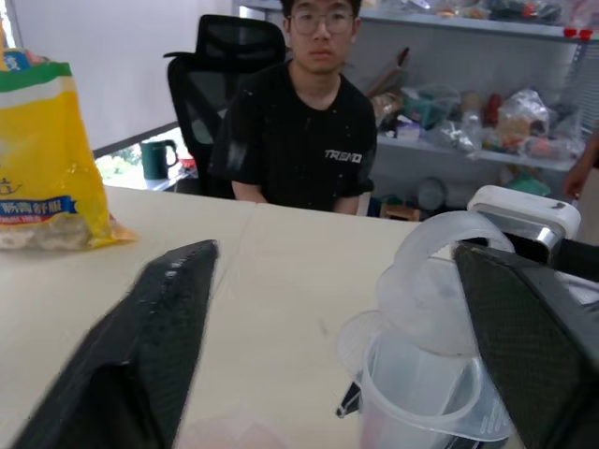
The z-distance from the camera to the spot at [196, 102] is 114 cm.
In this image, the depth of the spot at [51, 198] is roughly 45 cm.
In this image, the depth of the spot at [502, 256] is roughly 9 cm.
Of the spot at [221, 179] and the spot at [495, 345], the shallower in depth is the spot at [495, 345].
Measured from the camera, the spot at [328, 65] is 84 cm away.
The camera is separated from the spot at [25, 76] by 40 cm.
